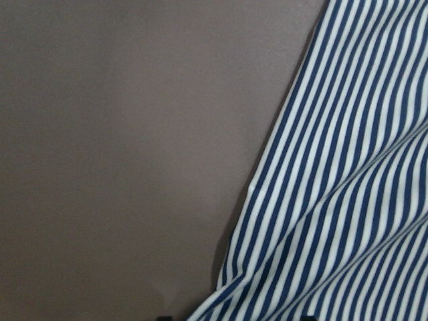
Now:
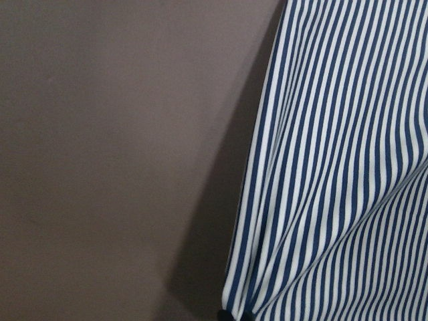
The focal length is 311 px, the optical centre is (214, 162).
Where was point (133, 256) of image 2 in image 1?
out of view
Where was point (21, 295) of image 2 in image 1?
out of view
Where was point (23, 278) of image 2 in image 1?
out of view
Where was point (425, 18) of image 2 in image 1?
out of view
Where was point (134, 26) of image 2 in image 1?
[86, 44]
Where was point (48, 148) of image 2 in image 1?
out of view
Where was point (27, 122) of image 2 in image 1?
out of view
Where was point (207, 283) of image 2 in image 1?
out of view
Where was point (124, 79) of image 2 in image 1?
[68, 115]
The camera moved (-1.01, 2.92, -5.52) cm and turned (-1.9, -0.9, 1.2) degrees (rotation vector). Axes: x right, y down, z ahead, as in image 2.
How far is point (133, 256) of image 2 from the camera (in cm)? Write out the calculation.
Same point in image 1: out of view, so can't triangulate
Estimated depth ~ 20.8 cm
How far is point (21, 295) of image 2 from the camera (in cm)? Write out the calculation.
Same point in image 1: out of view, so can't triangulate
Estimated depth ~ 20.0 cm
